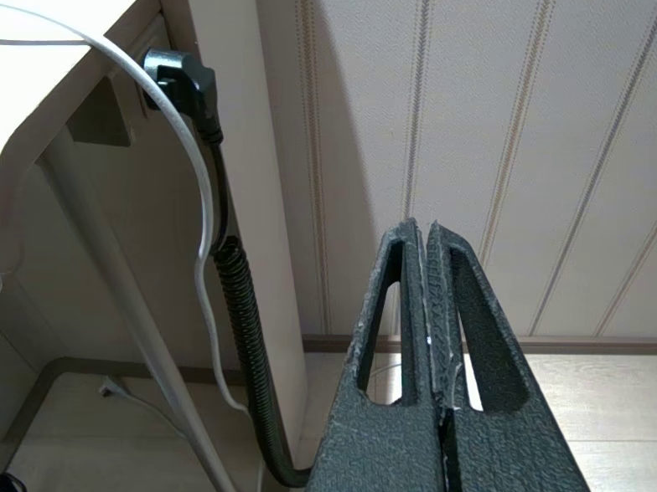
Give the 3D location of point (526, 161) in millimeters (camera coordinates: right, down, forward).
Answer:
(259, -111, 685)

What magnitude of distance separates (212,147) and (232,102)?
0.11 m

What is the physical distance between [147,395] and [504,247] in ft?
2.22

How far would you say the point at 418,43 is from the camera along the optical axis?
586 millimetres

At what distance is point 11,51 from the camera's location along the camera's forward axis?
26.4 centimetres

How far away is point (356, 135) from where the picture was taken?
26.61 inches

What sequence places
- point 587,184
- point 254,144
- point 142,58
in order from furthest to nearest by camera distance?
point 587,184 > point 254,144 > point 142,58

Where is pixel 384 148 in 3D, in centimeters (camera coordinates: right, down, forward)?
(7.3, -12.4, 68.7)

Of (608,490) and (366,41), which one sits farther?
(608,490)

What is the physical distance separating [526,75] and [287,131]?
28.7cm

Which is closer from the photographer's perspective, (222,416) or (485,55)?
(485,55)

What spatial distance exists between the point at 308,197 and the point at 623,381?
706mm

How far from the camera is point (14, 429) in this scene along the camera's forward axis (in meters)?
0.95

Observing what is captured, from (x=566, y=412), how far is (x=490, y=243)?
1.241 ft

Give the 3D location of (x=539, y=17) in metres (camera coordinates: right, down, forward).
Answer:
(0.220, -0.238, 0.549)

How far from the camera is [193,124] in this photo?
0.34m

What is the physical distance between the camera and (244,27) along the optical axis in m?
0.49

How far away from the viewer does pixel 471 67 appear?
0.60 meters

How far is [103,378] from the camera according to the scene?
1024 millimetres

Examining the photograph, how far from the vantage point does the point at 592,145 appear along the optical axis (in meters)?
0.66

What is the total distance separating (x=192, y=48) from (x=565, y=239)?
0.63 m

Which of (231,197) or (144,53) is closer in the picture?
(144,53)

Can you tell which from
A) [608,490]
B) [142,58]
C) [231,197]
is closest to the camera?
[142,58]
